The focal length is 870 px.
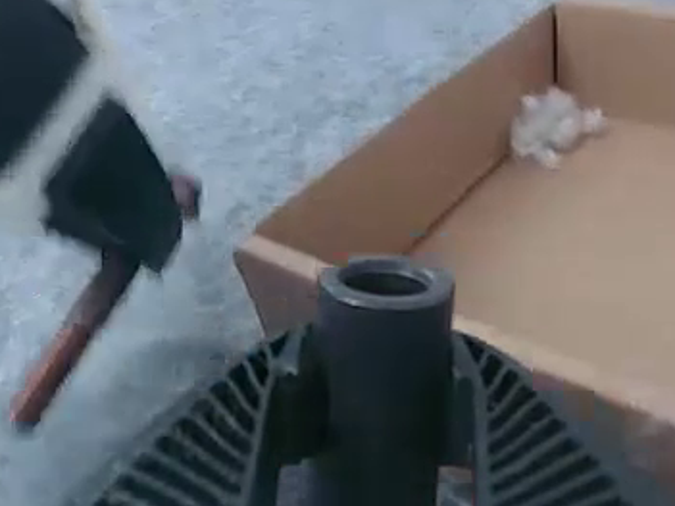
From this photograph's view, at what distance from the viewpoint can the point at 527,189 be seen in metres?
0.27

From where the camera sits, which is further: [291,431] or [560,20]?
[560,20]

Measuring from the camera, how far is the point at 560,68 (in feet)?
0.94

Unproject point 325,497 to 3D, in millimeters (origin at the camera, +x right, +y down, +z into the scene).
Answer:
(-1, 33, 124)

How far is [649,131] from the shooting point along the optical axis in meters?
0.28

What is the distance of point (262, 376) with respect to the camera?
4.50 inches

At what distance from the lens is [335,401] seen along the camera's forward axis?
11.8cm

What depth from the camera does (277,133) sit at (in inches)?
12.80

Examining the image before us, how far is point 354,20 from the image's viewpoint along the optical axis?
0.40 m

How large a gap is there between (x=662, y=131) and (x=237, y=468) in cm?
22.1

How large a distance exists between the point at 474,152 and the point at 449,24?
0.13 meters

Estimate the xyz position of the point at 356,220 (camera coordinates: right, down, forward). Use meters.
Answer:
(0.005, -0.009, 0.234)

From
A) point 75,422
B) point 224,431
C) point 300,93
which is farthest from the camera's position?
point 300,93

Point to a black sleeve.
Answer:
[381,310]

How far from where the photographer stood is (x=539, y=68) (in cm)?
28.2

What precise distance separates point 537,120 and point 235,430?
0.669 ft

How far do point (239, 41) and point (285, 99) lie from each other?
69 millimetres

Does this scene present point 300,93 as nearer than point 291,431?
No
